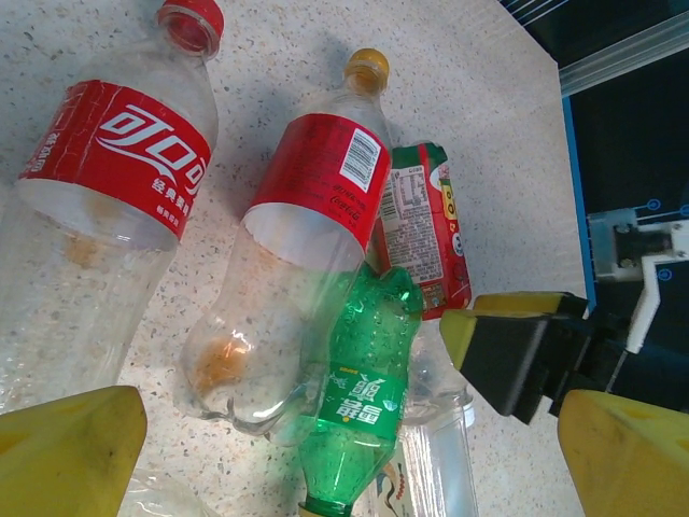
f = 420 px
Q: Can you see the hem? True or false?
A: false
